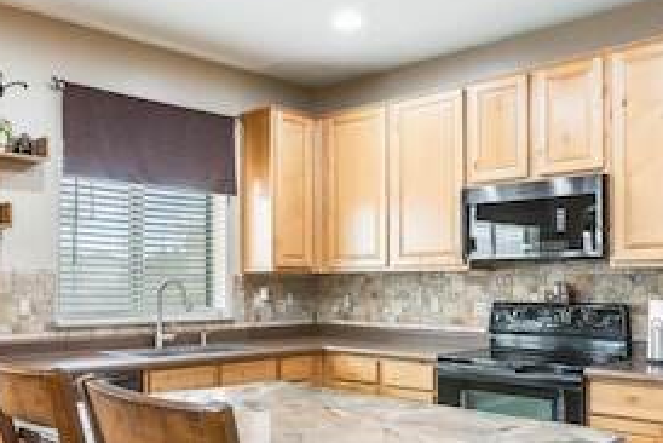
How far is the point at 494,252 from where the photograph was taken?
4.15 metres

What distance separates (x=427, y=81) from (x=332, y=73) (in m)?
0.72

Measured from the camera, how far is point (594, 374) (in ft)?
11.0

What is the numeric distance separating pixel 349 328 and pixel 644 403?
2.39 m

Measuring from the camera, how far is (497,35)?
4.53 metres

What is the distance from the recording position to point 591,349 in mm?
3986

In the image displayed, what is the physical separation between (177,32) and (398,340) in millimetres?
2430

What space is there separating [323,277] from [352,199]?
0.86 meters

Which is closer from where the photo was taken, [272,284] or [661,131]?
[661,131]

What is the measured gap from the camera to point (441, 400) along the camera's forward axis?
3834 millimetres

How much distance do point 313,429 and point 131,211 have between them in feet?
9.29

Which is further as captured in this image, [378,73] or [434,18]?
[378,73]

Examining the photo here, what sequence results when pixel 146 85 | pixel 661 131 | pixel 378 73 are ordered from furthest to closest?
pixel 378 73 > pixel 146 85 > pixel 661 131

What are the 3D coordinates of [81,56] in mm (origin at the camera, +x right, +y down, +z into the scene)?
(-1461, -947, 4009)

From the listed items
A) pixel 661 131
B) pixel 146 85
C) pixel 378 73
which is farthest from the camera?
pixel 378 73

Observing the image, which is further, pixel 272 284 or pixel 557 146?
pixel 272 284

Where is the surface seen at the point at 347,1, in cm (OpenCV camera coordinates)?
(6, -117, 393)

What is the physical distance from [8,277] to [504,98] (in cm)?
294

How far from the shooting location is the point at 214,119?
15.5 feet

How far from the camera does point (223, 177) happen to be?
4.75m

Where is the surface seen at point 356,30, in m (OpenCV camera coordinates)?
(0.13, -1.13, 4.37)

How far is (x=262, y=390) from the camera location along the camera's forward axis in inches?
93.2

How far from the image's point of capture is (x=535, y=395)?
3.47m
